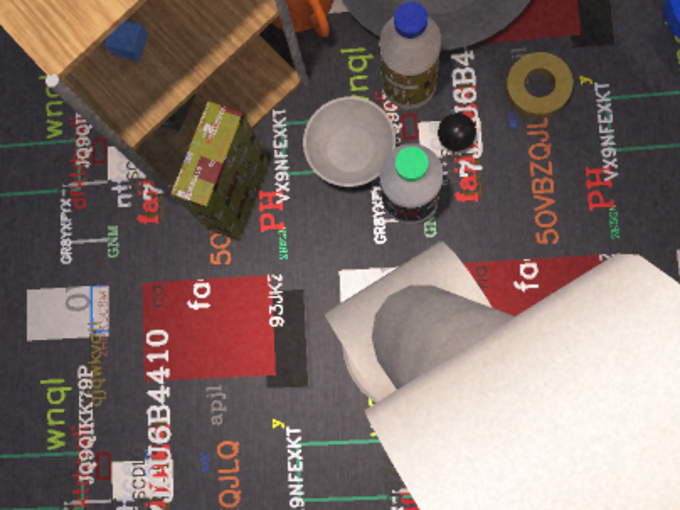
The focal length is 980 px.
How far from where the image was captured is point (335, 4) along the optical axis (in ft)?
3.557

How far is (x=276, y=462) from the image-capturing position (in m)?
1.010

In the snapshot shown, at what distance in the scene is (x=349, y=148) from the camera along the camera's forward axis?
1053 millimetres

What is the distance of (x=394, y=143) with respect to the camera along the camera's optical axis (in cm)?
101.8

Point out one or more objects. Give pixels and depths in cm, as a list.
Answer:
- bottle (411, 182): 91.9 cm
- ball (456, 132): 101.2 cm
- bowl (349, 140): 105.5 cm

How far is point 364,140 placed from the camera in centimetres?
105.3

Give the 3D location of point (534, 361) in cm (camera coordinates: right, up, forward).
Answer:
(6.9, -3.8, 35.4)

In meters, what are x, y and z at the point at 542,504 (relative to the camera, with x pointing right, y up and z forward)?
(0.067, -0.083, 0.332)

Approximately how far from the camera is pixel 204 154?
87.7 centimetres

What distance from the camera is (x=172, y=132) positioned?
1.064m

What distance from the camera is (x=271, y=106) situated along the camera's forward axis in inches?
41.77
